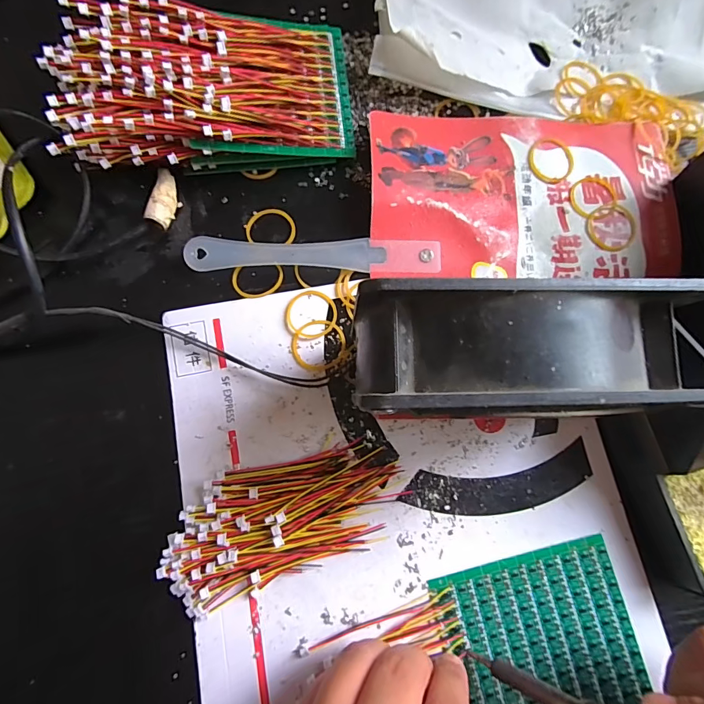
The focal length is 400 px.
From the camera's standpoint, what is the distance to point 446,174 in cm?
25.3

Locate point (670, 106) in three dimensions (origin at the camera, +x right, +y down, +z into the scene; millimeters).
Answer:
(223, -172, 266)

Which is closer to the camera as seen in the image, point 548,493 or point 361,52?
point 548,493

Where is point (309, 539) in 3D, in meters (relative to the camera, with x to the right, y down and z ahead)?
(-0.022, 0.098, 0.212)

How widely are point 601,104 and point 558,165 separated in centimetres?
6.2

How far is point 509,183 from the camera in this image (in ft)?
0.837

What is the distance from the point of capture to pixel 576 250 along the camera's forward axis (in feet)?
0.809

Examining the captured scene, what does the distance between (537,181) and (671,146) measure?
9.8cm

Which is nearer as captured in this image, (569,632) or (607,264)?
(569,632)

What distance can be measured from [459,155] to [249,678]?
32.3cm

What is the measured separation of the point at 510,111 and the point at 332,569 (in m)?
0.310

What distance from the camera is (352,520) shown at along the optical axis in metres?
0.220

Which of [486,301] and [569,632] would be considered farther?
[569,632]

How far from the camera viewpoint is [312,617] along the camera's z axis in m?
0.214

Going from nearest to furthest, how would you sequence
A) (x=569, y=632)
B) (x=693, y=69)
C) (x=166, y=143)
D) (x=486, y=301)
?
(x=486, y=301) → (x=569, y=632) → (x=166, y=143) → (x=693, y=69)

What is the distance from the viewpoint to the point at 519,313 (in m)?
0.121

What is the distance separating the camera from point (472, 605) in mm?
215

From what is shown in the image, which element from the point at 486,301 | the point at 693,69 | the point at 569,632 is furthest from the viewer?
the point at 693,69

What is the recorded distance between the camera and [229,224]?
257 millimetres

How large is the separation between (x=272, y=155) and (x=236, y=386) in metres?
0.145

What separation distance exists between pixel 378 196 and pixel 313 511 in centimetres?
18.5

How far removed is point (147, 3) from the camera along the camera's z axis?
0.748 feet

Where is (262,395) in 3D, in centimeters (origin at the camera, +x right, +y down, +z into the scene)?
(-5.2, 2.5, 23.7)
